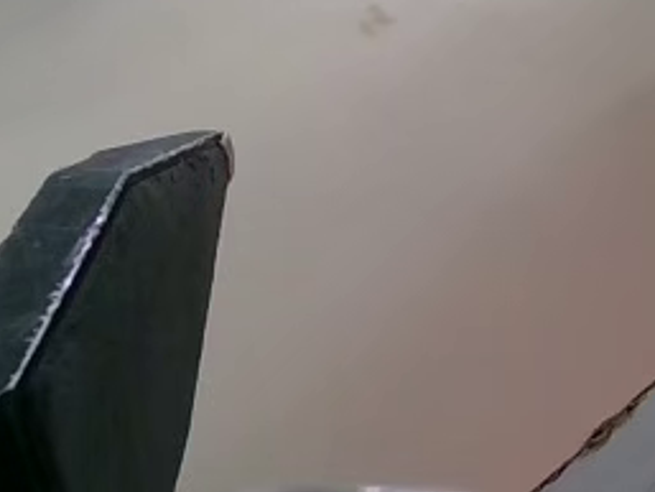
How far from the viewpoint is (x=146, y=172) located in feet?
0.27

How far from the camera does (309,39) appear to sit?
0.966ft

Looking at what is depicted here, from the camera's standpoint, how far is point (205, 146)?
0.10m

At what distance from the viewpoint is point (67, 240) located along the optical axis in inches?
2.83

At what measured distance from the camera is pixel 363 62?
0.29 metres

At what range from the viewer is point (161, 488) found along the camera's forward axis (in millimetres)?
83

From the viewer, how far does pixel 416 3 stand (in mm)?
295

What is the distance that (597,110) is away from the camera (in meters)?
0.26
